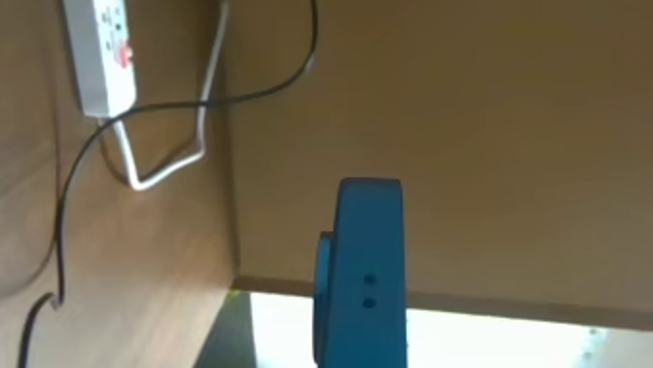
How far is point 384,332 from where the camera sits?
88mm

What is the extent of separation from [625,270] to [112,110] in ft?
2.53

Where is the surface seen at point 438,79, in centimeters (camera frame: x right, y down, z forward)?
(15.5, -14.3, 86.2)

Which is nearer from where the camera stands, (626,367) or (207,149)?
(207,149)

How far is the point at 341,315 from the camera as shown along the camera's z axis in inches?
3.54

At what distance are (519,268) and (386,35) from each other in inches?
16.20

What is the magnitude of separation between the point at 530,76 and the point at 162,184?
0.50 m

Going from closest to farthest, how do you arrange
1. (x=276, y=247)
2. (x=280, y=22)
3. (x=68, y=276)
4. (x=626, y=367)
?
(x=68, y=276), (x=280, y=22), (x=276, y=247), (x=626, y=367)

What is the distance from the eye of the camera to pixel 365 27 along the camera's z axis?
2.807 feet

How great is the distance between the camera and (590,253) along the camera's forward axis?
3.035ft

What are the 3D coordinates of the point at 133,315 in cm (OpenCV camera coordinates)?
(-19.7, 13.5, 64.9)

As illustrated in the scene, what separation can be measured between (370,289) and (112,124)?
533 mm

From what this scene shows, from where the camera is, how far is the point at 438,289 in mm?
996

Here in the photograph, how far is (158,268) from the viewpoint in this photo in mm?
709

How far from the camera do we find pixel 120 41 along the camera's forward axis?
54.5 centimetres

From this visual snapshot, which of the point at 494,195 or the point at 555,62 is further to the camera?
the point at 494,195

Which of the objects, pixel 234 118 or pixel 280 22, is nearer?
pixel 280 22

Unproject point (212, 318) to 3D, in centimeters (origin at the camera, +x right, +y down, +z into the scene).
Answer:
(-16.3, 19.6, 91.0)

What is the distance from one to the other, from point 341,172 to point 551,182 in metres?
0.31

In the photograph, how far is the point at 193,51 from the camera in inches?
31.35

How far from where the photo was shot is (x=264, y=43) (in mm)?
895

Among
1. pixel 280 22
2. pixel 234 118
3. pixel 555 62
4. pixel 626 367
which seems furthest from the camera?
pixel 626 367
